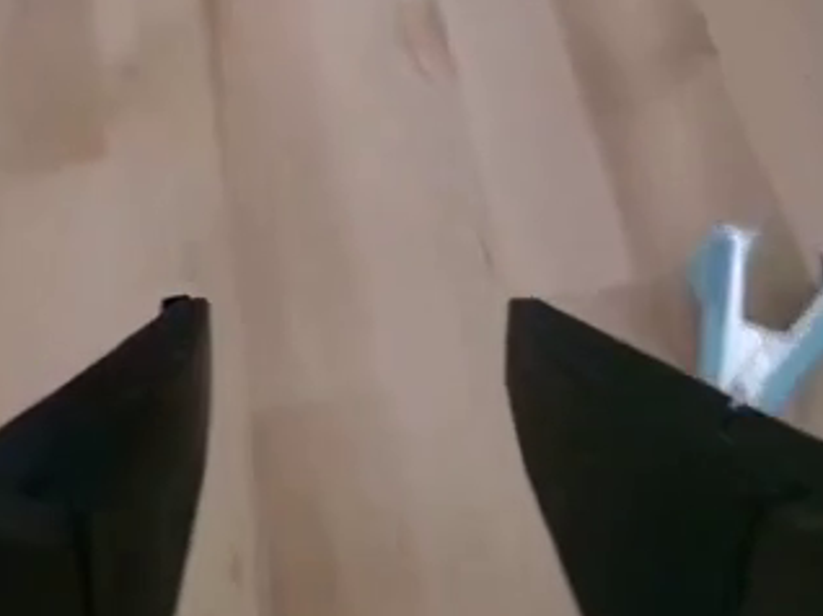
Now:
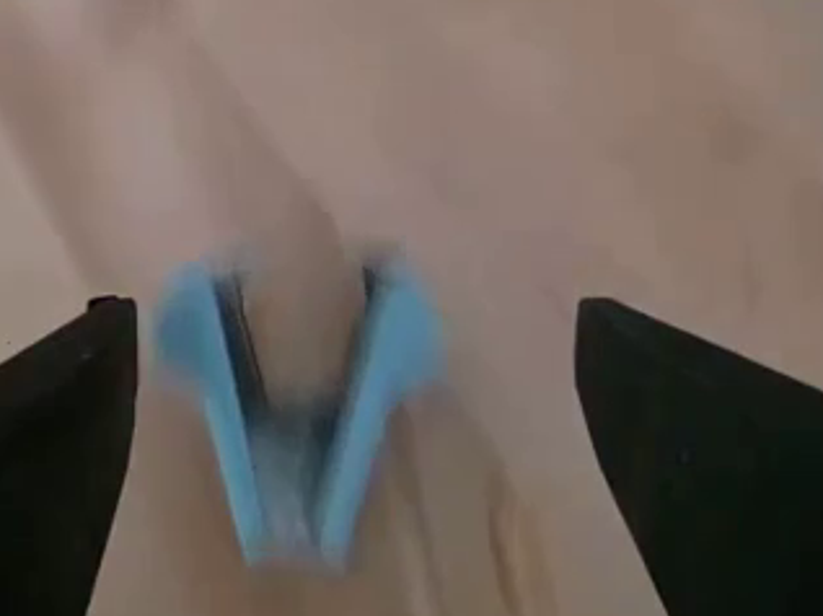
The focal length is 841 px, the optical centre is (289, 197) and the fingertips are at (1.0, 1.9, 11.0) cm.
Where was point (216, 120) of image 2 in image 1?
[728, 142]
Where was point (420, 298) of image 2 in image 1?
out of view
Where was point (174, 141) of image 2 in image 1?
[699, 150]
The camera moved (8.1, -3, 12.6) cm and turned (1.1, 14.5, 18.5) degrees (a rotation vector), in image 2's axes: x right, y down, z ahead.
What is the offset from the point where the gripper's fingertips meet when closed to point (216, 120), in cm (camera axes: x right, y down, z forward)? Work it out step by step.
Match in image 1: (728, 142)
Lens distortion: small
With the camera's turn undone = (728, 142) rotated by (-1.1, -14.5, -18.5) degrees = (454, 70)
Shift in x = 454 - 216 = 238 px
Pixels from centre = 454 - 289 = 165 px
Depth = (focal length * move right - pixels from centre * move ahead) / shift = (841 * 8.1 - 165 * 12.6) / 238 = (6812.1 - 2079) / 238 = 4733.1 / 238 = 19.9 cm
Right of the camera = (x - centre x) * depth / focal length = (216 - 289) * 19.9 / 841 = -1.7 cm
Down from the camera = (y - centre y) * depth / focal length = (120 - 197) * 19.9 / 841 = -1.8 cm
Offset = (right, down, depth) - fingertips = (-1.7, -1.8, 19.9) - (1.0, 1.9, 11.0) = (-2.7, -3.7, 8.9) cm
Between the fingers? no
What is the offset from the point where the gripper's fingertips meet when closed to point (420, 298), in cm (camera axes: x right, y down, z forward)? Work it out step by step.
Match in image 1: out of view, so can't triangulate
Estimated depth ~ 17.2 cm
Right of the camera = (x - centre x) * depth / focal length = (420 - 289) * 17.2 / 841 = 2.7 cm
Down from the camera = (y - centre y) * depth / focal length = (298 - 197) * 17.2 / 841 = 2.1 cm
Offset = (right, down, depth) - fingertips = (2.7, 2.1, 17.2) - (1.0, 1.9, 11.0) = (1.7, 0.2, 6.2) cm
Between the fingers? no
